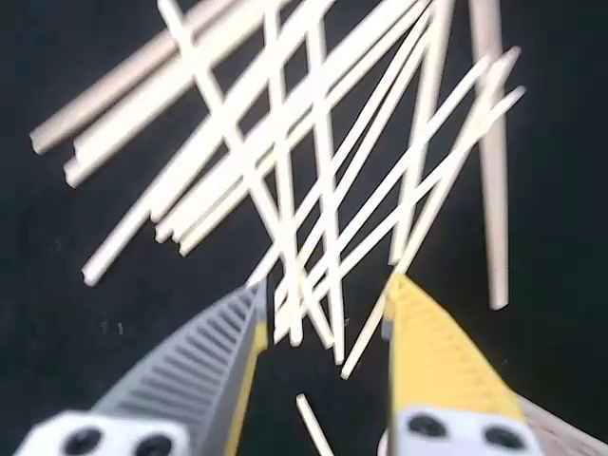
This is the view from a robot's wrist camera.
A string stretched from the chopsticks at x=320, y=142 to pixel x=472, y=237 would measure 9.9 centimetres.
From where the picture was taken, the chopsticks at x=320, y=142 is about 22.6 centimetres away.
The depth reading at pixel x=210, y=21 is 21.9 centimetres.
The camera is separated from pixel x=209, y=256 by 21.6 centimetres.
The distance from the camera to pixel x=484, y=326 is 23.9 centimetres.
